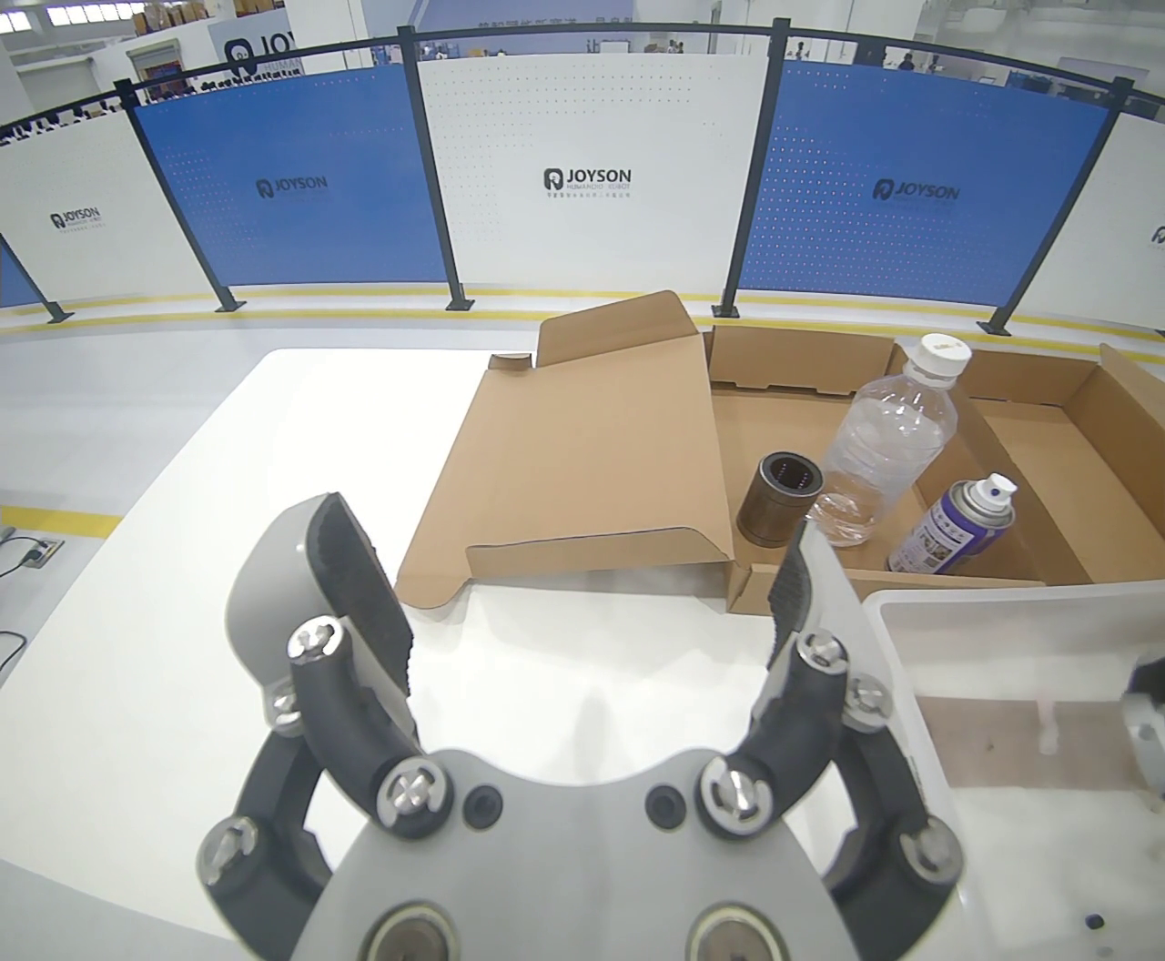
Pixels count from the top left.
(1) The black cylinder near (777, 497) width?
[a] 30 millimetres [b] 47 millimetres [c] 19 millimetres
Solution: [b]
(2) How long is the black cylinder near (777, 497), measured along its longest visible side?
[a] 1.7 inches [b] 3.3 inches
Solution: [b]
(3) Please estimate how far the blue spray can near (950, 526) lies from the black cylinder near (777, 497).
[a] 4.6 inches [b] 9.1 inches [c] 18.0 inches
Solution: [a]
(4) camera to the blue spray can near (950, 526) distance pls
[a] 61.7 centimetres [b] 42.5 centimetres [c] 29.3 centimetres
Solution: [c]
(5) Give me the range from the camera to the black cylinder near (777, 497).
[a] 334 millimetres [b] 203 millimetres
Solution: [a]
